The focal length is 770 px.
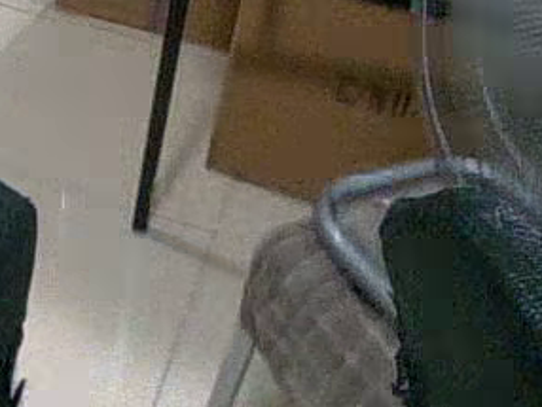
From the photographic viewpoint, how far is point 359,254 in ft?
2.01

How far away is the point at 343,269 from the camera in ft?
2.00

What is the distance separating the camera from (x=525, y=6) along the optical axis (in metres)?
0.46

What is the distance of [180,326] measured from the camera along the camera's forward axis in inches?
41.64

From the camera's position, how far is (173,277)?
112.1 cm

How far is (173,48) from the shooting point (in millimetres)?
989

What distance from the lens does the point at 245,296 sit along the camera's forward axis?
660 millimetres

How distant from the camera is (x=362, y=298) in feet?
1.96

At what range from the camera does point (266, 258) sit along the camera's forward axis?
64.2 centimetres

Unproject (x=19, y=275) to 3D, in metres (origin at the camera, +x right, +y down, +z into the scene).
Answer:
(-0.029, 0.009, 0.088)

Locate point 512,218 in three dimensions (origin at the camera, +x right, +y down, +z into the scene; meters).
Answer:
(0.025, 0.001, 0.086)
